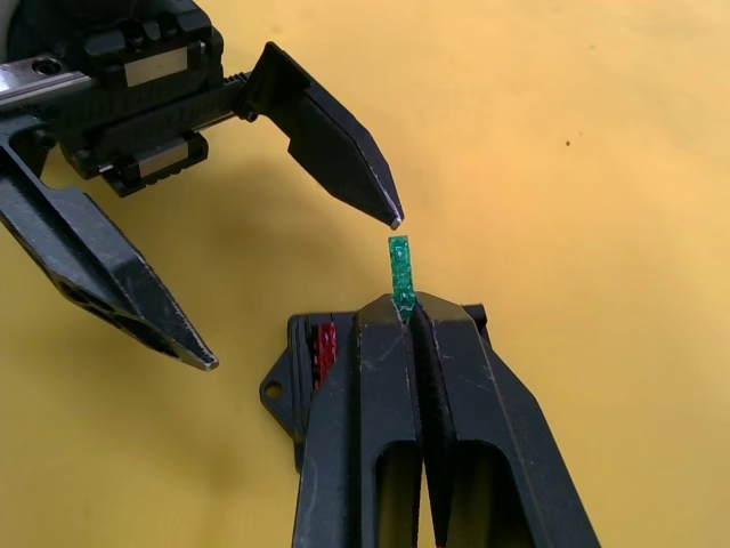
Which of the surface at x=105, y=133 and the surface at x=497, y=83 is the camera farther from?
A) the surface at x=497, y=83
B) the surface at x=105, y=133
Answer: A
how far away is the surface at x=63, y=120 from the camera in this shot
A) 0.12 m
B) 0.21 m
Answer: A
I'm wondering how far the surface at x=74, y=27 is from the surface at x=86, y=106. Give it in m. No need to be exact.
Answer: 0.02 m
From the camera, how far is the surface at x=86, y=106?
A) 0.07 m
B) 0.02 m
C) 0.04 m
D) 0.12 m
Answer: D
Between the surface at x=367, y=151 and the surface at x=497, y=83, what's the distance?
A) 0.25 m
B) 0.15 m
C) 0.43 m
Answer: B
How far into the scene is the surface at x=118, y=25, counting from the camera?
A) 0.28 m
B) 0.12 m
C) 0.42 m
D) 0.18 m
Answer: B
